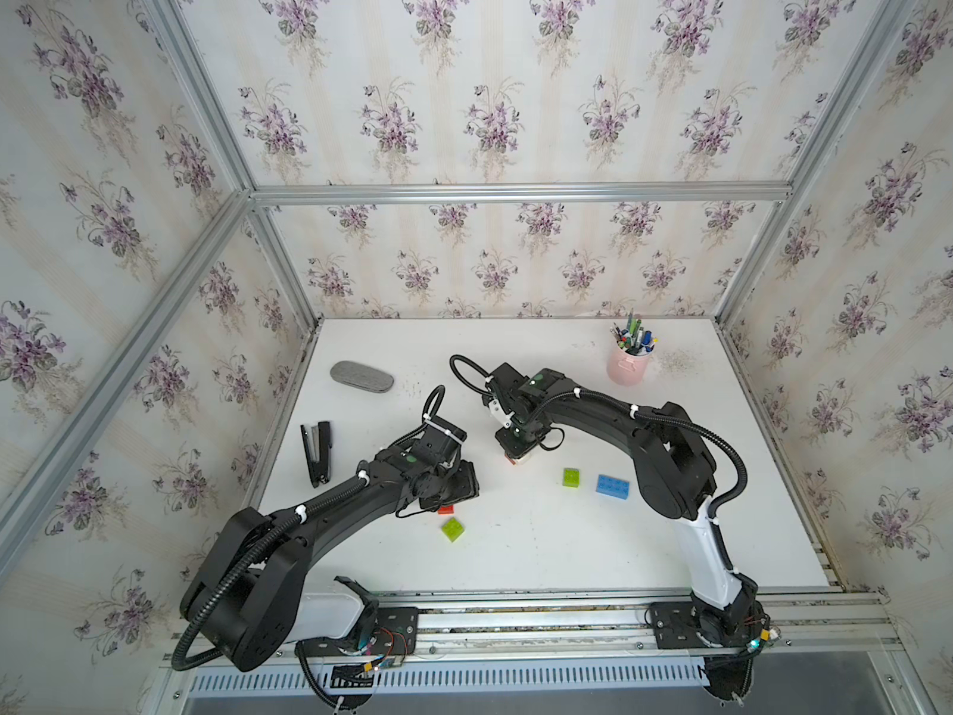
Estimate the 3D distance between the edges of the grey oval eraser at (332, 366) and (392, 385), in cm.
17.2
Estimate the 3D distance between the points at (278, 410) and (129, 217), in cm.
53.3
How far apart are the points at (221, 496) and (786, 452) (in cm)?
123.3
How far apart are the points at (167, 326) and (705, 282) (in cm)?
120.0
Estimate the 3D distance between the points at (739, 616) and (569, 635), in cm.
27.2
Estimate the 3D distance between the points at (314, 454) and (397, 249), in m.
0.525
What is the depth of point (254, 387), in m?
0.994
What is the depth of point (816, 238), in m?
0.929
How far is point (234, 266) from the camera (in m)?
0.898
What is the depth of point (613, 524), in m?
0.863
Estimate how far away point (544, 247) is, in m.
1.106
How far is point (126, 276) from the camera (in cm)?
67.3
